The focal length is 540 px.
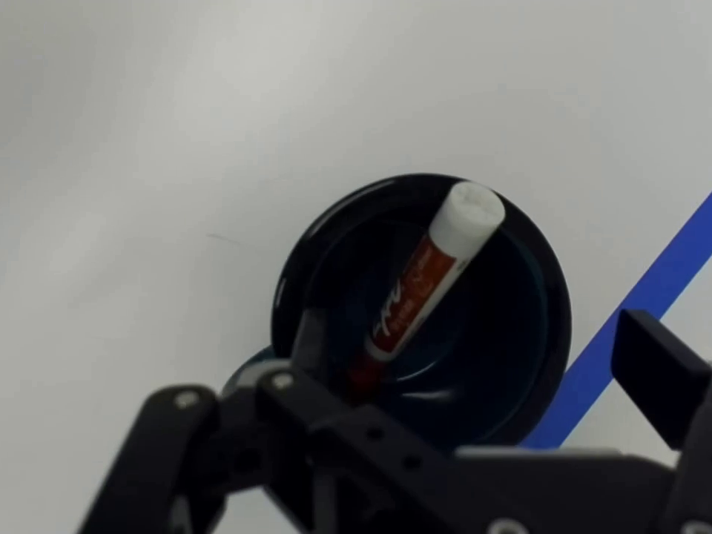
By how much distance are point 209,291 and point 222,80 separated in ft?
0.33

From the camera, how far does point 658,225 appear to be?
28.8 cm

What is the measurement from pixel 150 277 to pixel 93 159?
0.06 metres

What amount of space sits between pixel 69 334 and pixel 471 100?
0.22 m

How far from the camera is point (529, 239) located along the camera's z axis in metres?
0.19

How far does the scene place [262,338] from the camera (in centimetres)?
26.8

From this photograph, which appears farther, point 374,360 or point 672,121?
point 672,121

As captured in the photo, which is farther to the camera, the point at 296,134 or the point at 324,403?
the point at 296,134

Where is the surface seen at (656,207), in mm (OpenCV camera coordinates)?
(160, -32, 287)

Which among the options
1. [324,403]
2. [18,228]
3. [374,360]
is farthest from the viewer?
[18,228]

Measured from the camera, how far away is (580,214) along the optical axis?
0.926 feet

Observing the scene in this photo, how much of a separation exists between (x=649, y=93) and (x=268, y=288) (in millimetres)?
220

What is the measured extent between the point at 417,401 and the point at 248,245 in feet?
0.35

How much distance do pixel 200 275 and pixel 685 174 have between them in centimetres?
25.7

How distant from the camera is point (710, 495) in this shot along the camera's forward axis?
7.4 centimetres

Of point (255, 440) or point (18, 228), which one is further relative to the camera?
point (18, 228)

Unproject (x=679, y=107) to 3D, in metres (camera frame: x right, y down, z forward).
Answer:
(0.170, -0.084, 0.284)

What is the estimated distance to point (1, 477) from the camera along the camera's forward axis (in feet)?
0.85

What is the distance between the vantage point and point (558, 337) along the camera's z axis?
0.19m

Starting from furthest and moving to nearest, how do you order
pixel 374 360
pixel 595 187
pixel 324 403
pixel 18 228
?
pixel 595 187, pixel 18 228, pixel 374 360, pixel 324 403

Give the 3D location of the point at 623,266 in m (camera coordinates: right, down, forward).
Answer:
(0.143, 0.000, 0.288)

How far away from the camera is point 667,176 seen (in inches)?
11.28

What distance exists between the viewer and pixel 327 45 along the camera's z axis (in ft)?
0.85
